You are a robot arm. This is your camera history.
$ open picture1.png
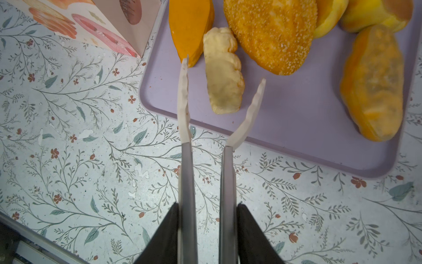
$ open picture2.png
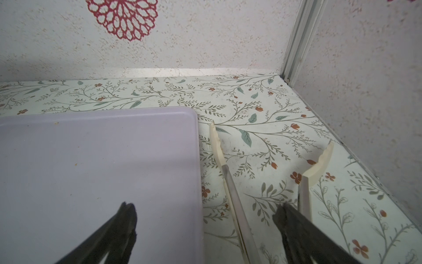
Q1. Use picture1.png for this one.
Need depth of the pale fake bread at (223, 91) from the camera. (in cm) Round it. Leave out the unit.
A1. 18

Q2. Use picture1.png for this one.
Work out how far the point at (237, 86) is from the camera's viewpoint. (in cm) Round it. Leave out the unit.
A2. 19

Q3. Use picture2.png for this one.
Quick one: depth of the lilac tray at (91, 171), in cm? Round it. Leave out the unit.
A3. 20

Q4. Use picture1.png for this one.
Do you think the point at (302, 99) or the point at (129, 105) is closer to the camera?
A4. point at (302, 99)

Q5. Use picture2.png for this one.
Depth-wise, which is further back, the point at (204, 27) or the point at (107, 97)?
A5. point at (204, 27)

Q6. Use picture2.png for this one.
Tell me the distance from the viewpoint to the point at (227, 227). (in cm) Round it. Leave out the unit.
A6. 16

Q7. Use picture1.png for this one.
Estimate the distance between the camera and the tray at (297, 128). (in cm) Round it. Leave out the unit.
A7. 22

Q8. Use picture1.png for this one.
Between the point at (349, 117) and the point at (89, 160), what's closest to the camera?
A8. point at (349, 117)

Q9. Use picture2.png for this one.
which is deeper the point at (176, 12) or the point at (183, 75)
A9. point at (183, 75)

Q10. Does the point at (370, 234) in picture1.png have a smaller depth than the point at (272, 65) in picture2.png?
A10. Yes

